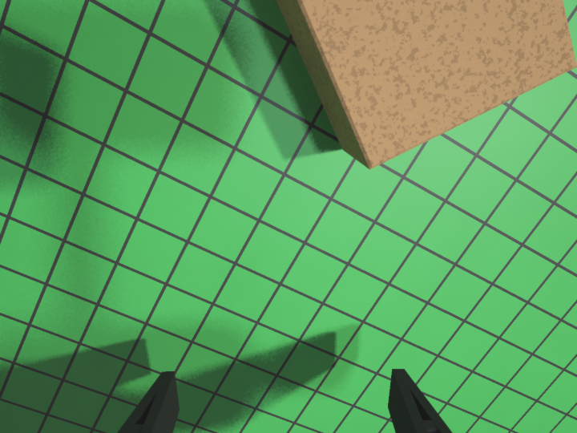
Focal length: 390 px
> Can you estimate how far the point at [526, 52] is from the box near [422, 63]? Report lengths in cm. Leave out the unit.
2.7
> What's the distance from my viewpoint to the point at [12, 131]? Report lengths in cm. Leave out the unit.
12.7
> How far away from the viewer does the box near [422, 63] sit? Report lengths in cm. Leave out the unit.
9.6
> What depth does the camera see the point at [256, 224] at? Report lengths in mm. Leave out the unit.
144
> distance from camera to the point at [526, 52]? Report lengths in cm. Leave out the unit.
9.7
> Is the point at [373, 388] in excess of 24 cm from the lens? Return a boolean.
False
